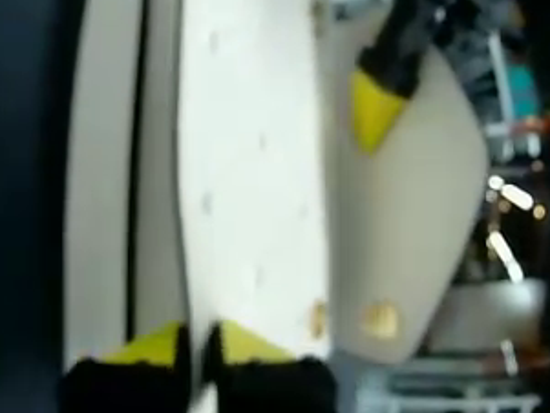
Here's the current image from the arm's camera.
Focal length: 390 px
What is the Euclidean distance between the surface at (465, 296) and the surface at (503, 249)? Report lengths in meters. Answer in a sentence.

The distance is about 0.66 m.

What is the Euclidean distance between the surface at (123, 21) and the surface at (74, 106)? Report lengths in meters. Answer in a sentence.

The distance is about 0.05 m.

What is the Euclidean distance between the surface at (503, 311) and the surface at (412, 8)? Report lengths in meters. Answer in a sentence.

The distance is about 4.50 m.

